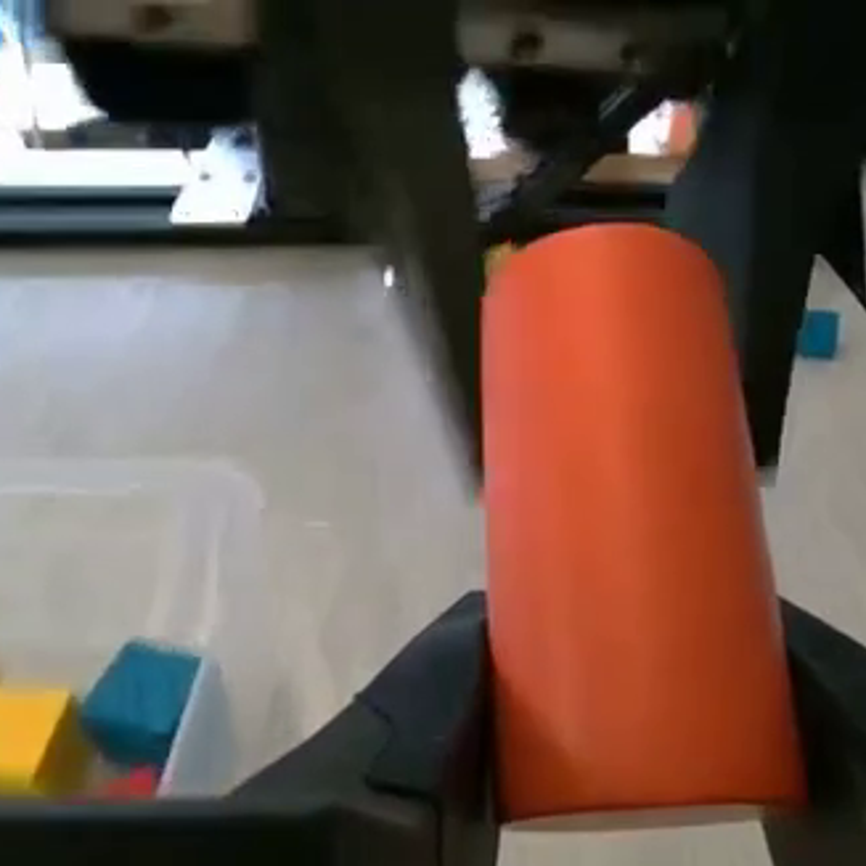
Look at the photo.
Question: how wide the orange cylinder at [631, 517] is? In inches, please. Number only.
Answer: 1.1

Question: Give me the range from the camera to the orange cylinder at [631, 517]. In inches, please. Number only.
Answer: 3.2

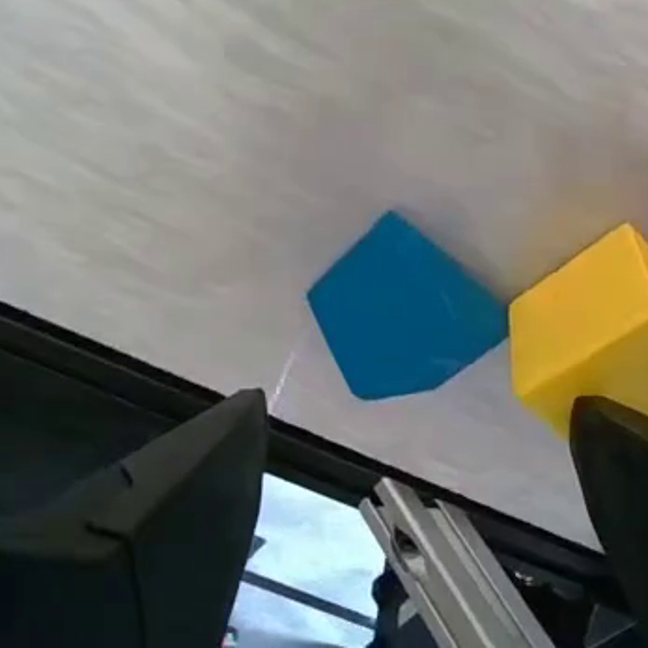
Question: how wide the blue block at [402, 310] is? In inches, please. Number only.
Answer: 1.4

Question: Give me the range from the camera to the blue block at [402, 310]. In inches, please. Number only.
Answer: 4.7

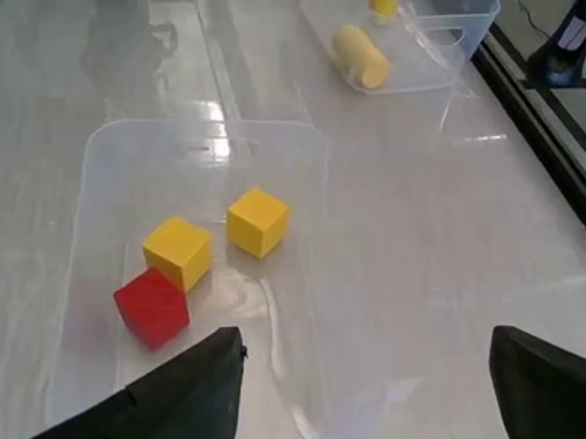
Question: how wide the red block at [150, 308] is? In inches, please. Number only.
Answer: 1.4

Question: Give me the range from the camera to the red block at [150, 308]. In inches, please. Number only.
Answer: 10.7

